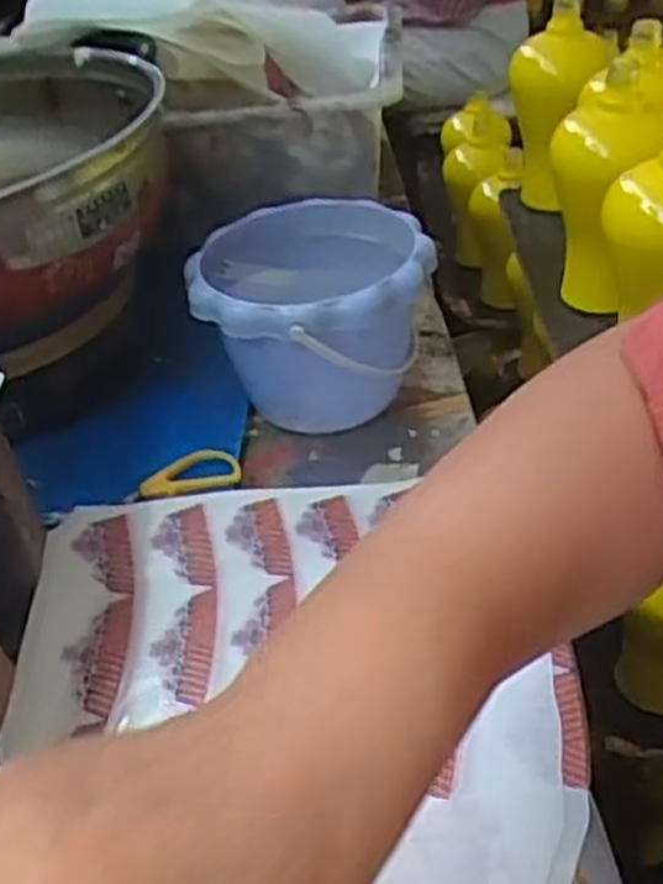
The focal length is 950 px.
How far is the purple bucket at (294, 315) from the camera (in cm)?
64.6
